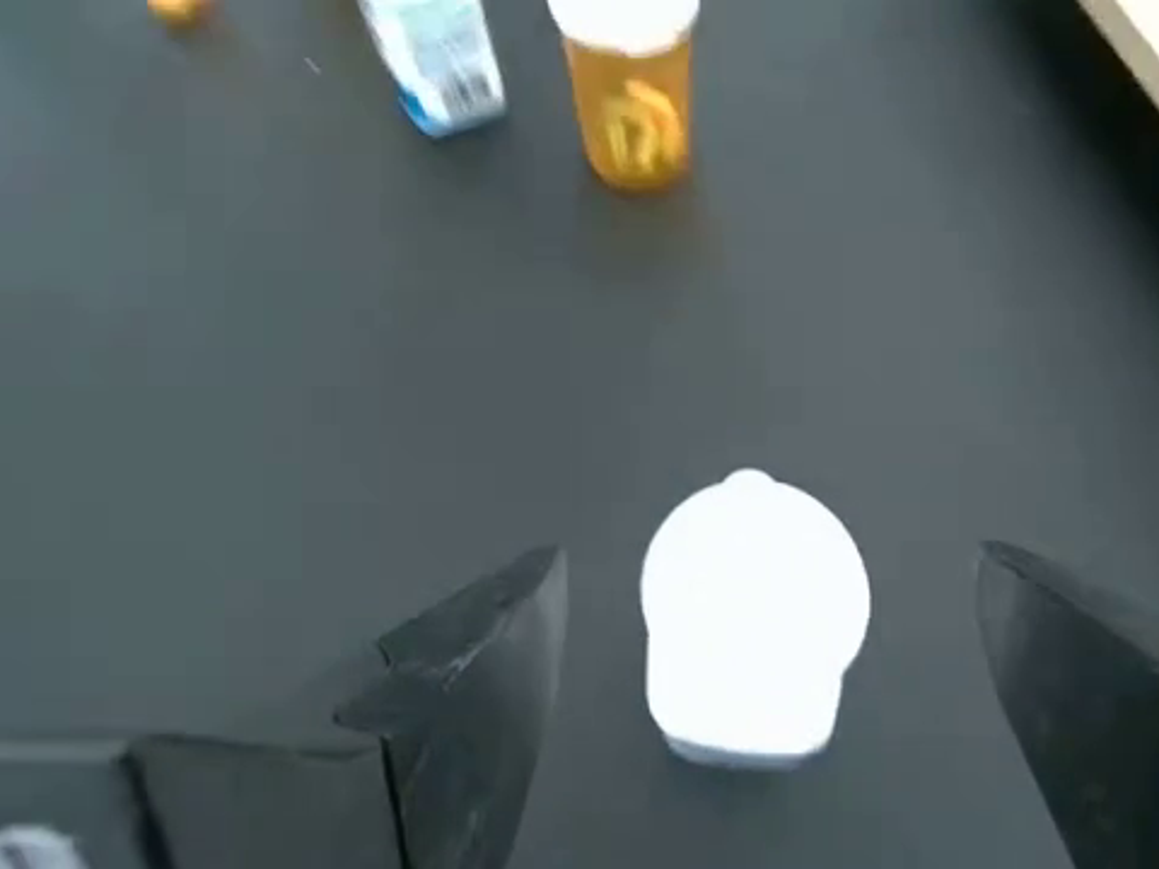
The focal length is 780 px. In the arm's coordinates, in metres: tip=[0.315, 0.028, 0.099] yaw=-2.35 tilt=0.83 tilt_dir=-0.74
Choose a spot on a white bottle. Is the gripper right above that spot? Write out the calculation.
White bottle: pixel (754, 587)
Where the gripper would land: (759, 622)
Gap right in the image ≈ -0.001 m
Gap up in the image ≈ 0.007 m
Image right, in the arm's axes = (cos(yaw), sin(yaw)) = (cos(-2.35), sin(-2.35)) = (-0.703, -0.711)
Image up, in the arm's axes = (-sin(yaw), cos(yaw)) = (0.711, -0.703)
Move = gap right × image right + gap up × image up = -0.001 × (-0.703, -0.711) + 0.007 × (0.711, -0.703) = (0.006, -0.004) m
New position = tip + move = (0.315, 0.028) + (0.006, -0.004) = (0.321, 0.024) m
Length of the move = √(0.006² + (-0.004)²) = 0.007 m
Lined up (within 0.02 m)? 0.007 < 0.02, so yes
